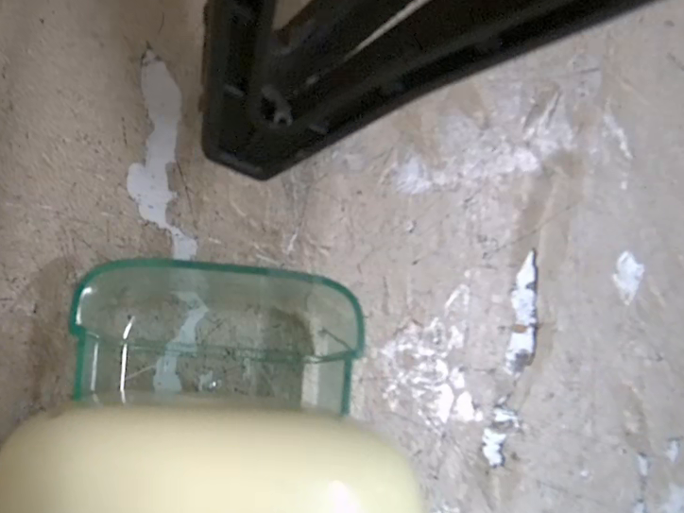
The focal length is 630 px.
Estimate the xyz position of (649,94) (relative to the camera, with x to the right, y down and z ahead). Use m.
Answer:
(0.071, -0.036, 0.176)

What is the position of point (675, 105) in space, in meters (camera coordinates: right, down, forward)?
(0.076, -0.033, 0.177)

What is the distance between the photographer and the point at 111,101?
15.4cm

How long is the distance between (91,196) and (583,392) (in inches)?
4.89

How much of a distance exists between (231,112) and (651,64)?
0.376 ft

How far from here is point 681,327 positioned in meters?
0.17

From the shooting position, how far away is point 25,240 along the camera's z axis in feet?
0.47

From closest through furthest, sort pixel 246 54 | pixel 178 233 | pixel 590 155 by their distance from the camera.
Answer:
pixel 246 54 < pixel 178 233 < pixel 590 155

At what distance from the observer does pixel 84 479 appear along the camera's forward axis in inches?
2.52

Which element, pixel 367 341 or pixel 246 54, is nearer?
pixel 246 54

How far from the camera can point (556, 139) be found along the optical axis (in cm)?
17.0

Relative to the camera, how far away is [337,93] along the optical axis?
10.8 centimetres

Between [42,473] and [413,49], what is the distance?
76mm

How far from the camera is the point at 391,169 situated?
0.533ft

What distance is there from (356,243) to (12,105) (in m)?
0.09

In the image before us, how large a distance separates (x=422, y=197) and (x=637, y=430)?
69 millimetres

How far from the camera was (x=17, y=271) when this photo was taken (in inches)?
5.61

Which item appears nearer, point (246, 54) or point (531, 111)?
point (246, 54)

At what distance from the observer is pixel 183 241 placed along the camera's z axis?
15.1 centimetres

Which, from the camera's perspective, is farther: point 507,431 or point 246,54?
point 507,431

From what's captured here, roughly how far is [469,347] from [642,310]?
41 millimetres

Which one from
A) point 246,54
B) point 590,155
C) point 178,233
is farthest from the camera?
point 590,155

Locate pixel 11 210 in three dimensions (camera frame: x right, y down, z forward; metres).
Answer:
(-0.082, -0.011, 0.145)
